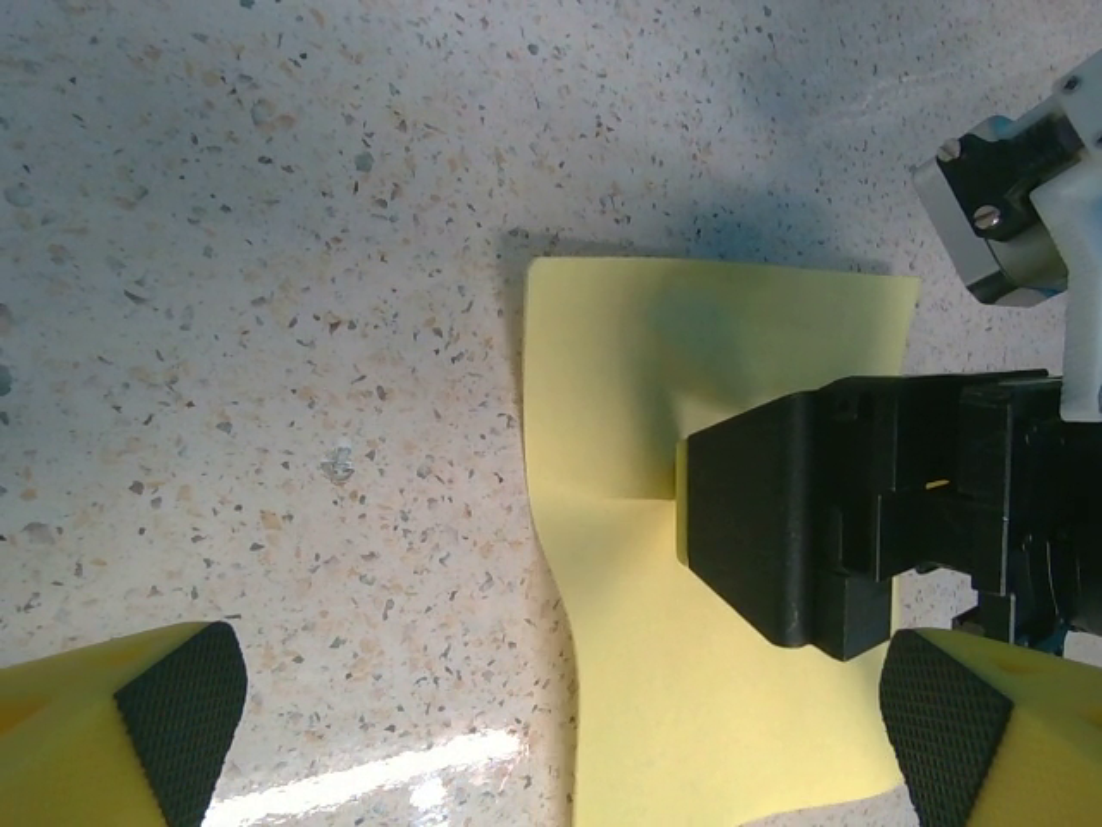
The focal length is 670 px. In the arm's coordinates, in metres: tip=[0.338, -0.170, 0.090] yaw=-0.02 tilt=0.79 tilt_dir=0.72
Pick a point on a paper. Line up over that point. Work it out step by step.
Paper: at (710, 724)
Where the gripper would land: (359, 564)
Error right in the picture ≈ 0.120 m
Error up in the picture ≈ -0.068 m
Picture right, in the arm's axes = (cos(yaw), sin(yaw)) = (cos(-0.02), sin(-0.02)) = (1.000, -0.020)
Picture up, in the arm's axes = (-sin(yaw), cos(yaw)) = (0.020, 1.000)
Move = error right · picture right + error up · picture up = 0.120 · (1.000, -0.020) + (-0.068) · (0.020, 1.000) = (0.119, -0.070) m
Goal = tip + move = (0.338, -0.170) + (0.119, -0.070) = (0.457, -0.240) m
Length of the move = √(0.119² + (-0.070)²) = 0.138 m
Already lined up (within 0.02 m)? 0.138 ≥ 0.02, so no
